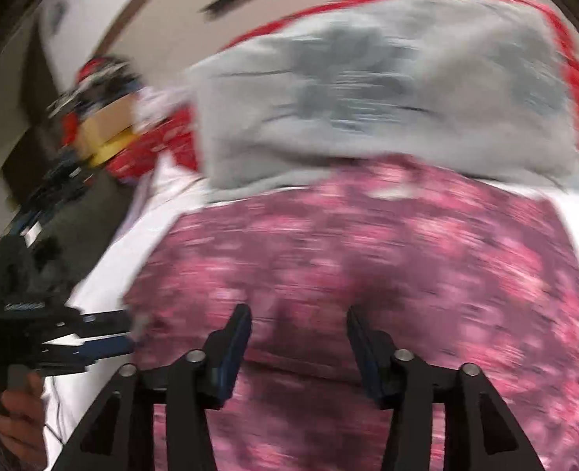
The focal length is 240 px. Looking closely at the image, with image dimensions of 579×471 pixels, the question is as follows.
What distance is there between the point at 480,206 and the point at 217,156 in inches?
14.34

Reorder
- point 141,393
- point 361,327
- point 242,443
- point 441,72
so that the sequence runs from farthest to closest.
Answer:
point 441,72 > point 242,443 > point 361,327 > point 141,393

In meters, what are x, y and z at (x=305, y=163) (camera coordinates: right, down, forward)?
(0.022, -0.097, 0.317)

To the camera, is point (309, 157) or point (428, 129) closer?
point (428, 129)

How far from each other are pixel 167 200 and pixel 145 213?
0.077m

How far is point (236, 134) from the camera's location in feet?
1.072

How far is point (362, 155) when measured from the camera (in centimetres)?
27.2

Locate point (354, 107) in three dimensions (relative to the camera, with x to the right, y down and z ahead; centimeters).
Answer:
(7.7, -15.5, 25.7)

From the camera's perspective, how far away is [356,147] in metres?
0.274

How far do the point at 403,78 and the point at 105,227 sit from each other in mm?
689

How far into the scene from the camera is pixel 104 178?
0.520m

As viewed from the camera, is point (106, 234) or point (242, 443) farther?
point (106, 234)

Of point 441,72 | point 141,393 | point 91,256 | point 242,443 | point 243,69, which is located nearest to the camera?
point 141,393

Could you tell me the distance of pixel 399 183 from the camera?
24.3 centimetres

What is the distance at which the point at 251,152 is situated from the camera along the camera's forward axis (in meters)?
0.333

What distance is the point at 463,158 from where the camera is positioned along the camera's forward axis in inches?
8.54

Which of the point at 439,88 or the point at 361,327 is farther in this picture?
the point at 439,88

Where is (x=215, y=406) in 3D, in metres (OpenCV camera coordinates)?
(-0.024, 0.055, 0.061)

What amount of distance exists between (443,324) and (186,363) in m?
0.159

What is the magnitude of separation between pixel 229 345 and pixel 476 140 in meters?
0.306

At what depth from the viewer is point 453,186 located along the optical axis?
0.219 m

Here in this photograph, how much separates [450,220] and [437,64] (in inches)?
7.21

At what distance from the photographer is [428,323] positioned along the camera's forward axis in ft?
0.463
